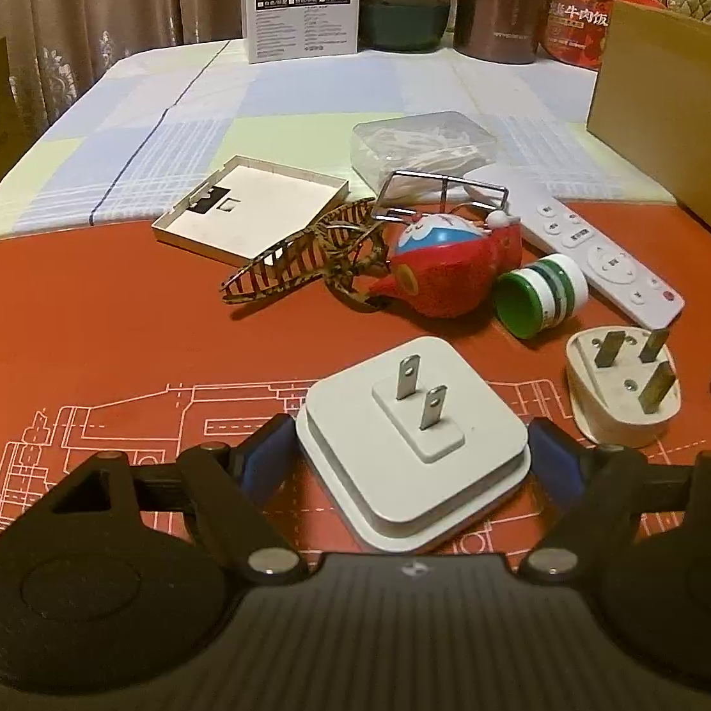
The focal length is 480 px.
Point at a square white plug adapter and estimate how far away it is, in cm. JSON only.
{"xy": [414, 445], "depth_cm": 12.8}
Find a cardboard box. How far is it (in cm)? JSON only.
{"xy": [687, 82], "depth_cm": 27.3}
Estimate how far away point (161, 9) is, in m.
1.085
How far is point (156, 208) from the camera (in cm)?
26.6
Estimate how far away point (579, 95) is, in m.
0.472
